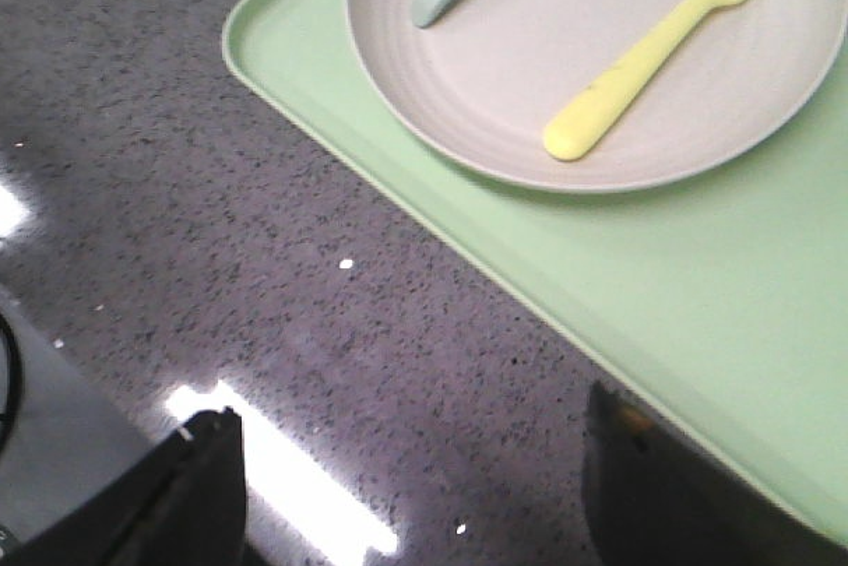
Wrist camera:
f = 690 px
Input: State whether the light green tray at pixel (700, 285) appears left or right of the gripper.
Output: right
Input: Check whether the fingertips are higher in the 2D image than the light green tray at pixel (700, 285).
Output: nope
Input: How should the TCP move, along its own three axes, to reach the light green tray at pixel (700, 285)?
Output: 12.3 centimetres right, then 3.9 centimetres down, then 17.2 centimetres forward
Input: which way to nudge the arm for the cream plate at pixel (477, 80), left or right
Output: right
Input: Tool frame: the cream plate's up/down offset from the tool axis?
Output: 3.8 centimetres up
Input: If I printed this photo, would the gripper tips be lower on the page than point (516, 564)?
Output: nope
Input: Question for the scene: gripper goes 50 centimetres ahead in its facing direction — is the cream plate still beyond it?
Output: nope
